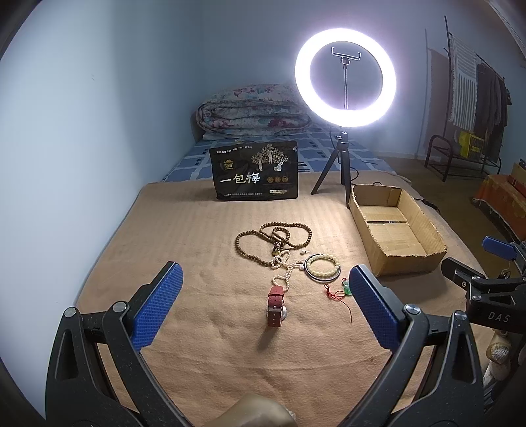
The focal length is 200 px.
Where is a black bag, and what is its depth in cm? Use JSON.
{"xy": [247, 171], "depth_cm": 55.0}
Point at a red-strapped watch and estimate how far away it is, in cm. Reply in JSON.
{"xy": [276, 312], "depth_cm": 24.6}
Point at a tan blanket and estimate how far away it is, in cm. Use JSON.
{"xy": [212, 352], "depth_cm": 23.4}
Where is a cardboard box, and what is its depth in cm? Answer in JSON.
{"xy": [402, 242], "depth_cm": 38.0}
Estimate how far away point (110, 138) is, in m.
0.44
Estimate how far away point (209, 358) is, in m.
0.23
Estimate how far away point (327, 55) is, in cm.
36.3
